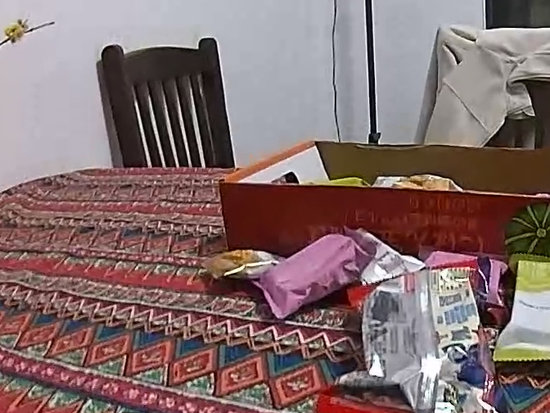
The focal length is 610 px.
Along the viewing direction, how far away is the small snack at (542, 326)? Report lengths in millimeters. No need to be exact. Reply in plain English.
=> The small snack at (542, 326) sits about 362 mm away.
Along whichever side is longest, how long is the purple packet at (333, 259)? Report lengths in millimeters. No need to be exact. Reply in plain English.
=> 80 mm, roughly.
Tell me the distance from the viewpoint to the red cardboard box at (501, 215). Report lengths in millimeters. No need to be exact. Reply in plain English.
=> 471 mm or so.
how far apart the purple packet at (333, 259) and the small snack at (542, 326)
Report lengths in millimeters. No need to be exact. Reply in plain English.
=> roughly 164 mm
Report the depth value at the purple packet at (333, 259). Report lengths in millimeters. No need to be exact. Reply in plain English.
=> The depth is 451 mm.
